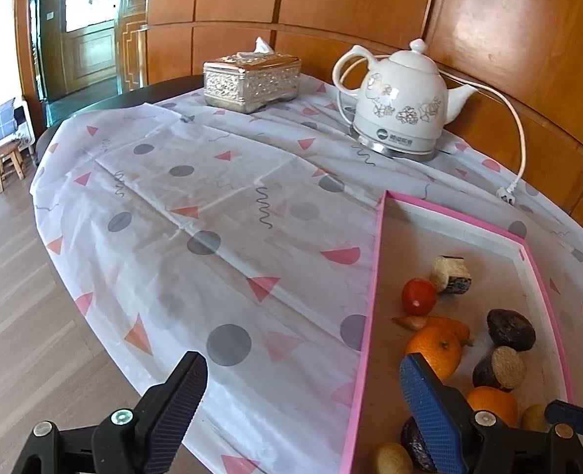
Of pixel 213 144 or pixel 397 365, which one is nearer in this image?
pixel 397 365

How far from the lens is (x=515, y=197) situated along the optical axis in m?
0.438

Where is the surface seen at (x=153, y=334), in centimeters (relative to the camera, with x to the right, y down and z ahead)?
(-10.6, 7.1, 20.4)

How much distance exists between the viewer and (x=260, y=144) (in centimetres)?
41.1

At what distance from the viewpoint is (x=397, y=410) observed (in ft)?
0.535

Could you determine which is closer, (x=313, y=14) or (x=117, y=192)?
(x=117, y=192)

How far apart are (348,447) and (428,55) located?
2.046 ft

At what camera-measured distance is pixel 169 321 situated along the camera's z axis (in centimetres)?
20.4

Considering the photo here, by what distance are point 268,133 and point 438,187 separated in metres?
0.265

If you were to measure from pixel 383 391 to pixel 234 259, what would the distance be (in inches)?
6.14

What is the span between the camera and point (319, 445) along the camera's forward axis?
149 mm

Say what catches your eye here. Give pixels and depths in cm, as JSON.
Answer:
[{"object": "silver tissue box", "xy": [251, 79], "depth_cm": 49.1}, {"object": "orange", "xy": [435, 349], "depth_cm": 16.4}, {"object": "patterned tablecloth", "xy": [206, 225], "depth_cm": 28.1}]

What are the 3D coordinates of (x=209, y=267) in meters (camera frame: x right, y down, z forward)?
(-0.067, 0.024, 0.241)

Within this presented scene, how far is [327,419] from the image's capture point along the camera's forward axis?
0.524ft

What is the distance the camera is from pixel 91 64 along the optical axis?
9.427ft

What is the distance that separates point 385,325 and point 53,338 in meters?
0.947

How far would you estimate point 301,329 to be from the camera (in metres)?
0.206

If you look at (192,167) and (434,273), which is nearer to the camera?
(434,273)
